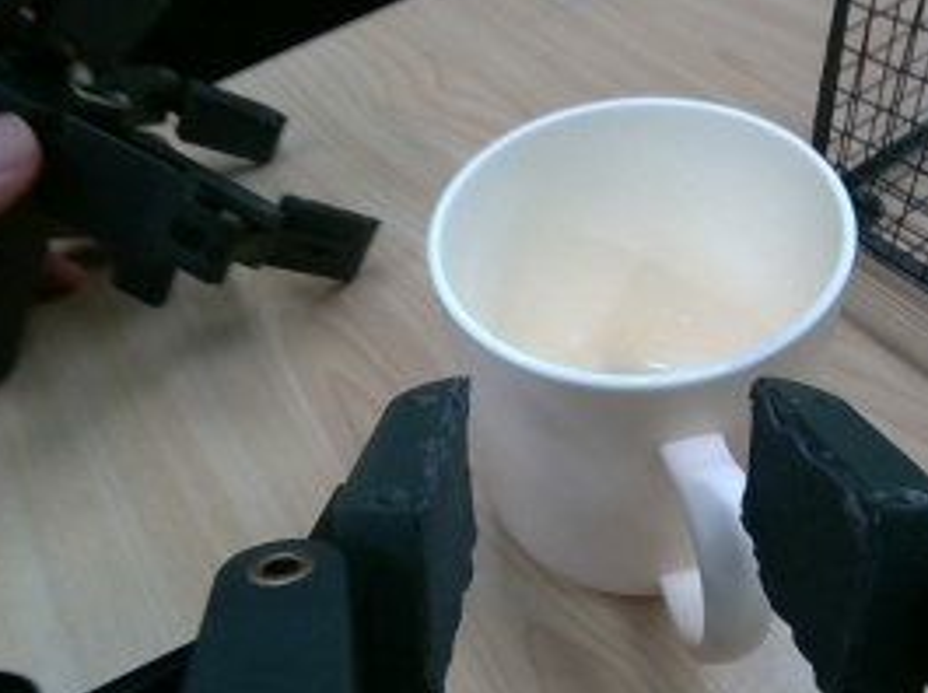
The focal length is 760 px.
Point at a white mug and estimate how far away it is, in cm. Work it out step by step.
Location: (639, 243)
Endpoints: (566, 574), (675, 100)
Span in pixels = sqrt((675 - 566)^2 + (574 - 100)^2) = 486 px
Physical span: about 11.2 cm
Distance = focal length * physical span / span in pixels = 760 * 11.2 / 486 = 17.5 cm
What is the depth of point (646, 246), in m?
0.191
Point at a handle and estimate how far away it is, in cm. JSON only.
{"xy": [716, 603], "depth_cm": 10.6}
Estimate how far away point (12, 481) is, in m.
0.240
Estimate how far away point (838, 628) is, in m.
0.076
